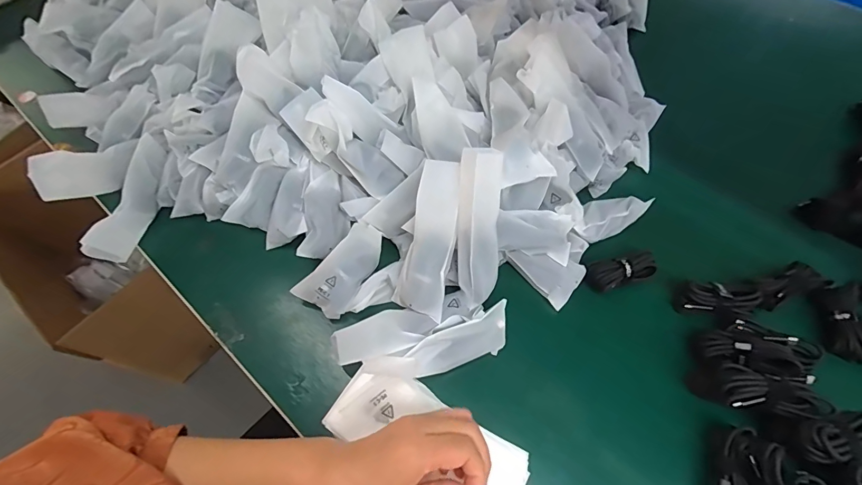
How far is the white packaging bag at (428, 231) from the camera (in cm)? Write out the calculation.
Edges: (443, 160), (415, 311)
Physical size ≈ 15.5 cm
Size in pixels = √((443 − 415)² + (311 − 160)²) = 154 px
Focal length ≈ 400 px
Distance from the camera = focal length × physical size ÷ size in pixels = 400 × 15.5 ÷ 154 = 40.3 cm
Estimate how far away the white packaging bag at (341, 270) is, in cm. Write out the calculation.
Edges: (379, 232), (313, 304)
Physical size ≈ 10.4 cm
Size in pixels = √((379 − 313)² + (304 − 232)²) = 98 px
Distance from the camera = focal length × physical size ÷ size in pixels = 400 × 10.4 ÷ 98 = 42.4 cm
